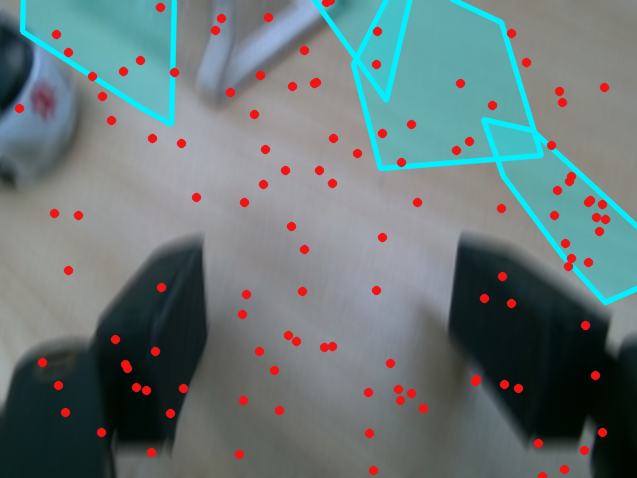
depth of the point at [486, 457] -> Approx. 9.6 centimeters
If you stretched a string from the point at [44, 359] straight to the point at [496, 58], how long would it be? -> Approx. 17.5 centimeters
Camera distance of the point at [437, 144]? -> Approx. 14.3 centimeters
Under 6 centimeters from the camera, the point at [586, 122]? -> No
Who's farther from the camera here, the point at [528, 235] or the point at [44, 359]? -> The point at [528, 235]
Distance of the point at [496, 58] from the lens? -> Approx. 16.8 centimeters
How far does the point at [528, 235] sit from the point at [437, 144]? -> Approx. 4.0 centimeters
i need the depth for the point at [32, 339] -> Approx. 10.0 centimeters
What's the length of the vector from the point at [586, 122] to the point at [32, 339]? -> Approx. 18.1 centimeters
